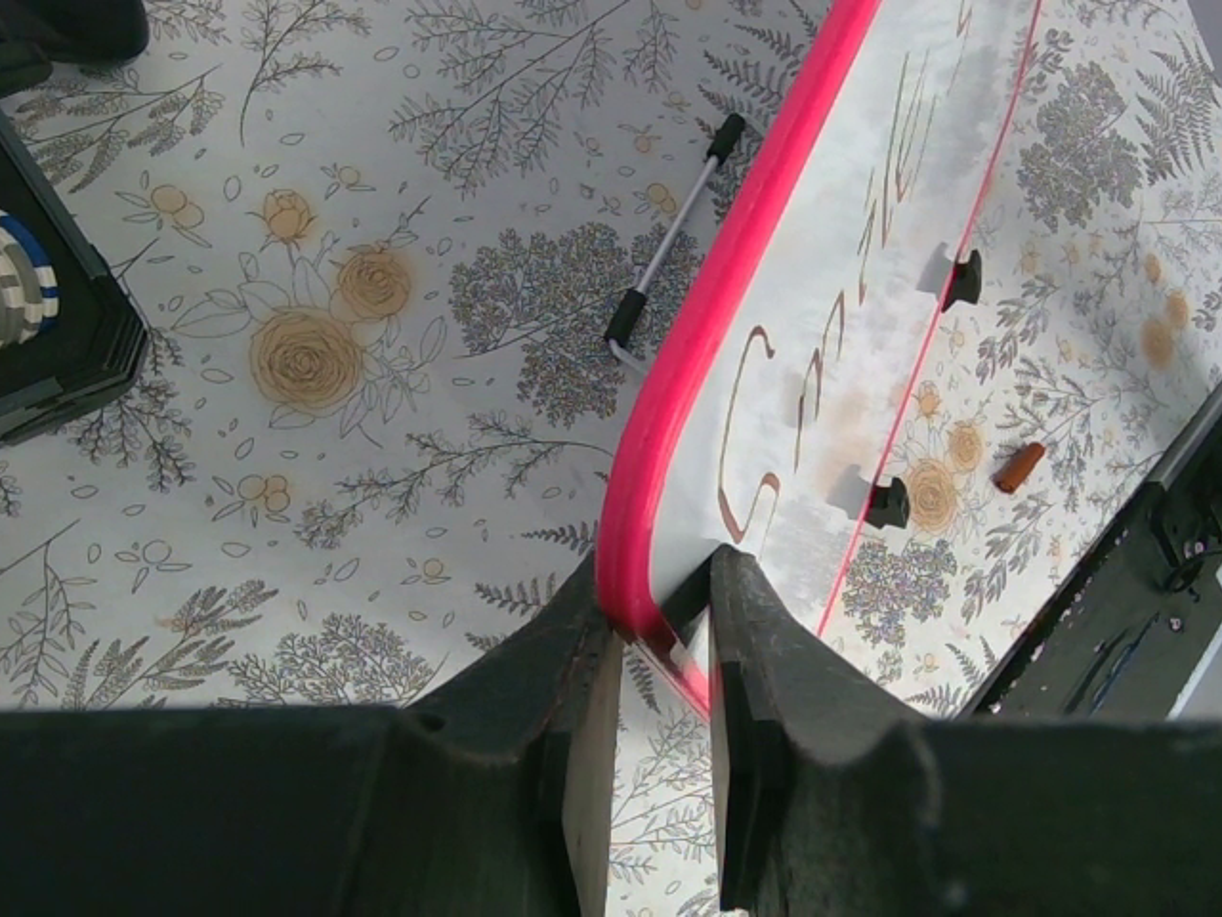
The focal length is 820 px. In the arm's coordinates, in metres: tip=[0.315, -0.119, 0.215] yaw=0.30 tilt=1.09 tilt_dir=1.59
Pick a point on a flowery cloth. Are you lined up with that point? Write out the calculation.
Flowery cloth: pixel (369, 180)
Going straight down, the gripper lands at: (435, 580)
Offset right in the image ≈ -0.036 m
Offset up in the image ≈ 0.159 m
Image right, in the arm's axes = (cos(yaw), sin(yaw)) = (cos(0.30), sin(0.30)) = (0.955, 0.296)
Image up, in the arm's axes = (-sin(yaw), cos(yaw)) = (-0.296, 0.955)
Move = offset right × image right + offset up × image up = -0.036 × (0.955, 0.296) + 0.159 × (-0.296, 0.955) = (-0.081, 0.141) m
Goal = tip + move = (0.315, -0.119) + (-0.081, 0.141) = (0.234, 0.022) m
Length of the move = √((-0.081)² + 0.141²) = 0.163 m
Lined up (within 0.02 m)? 0.163 ≥ 0.02, so no
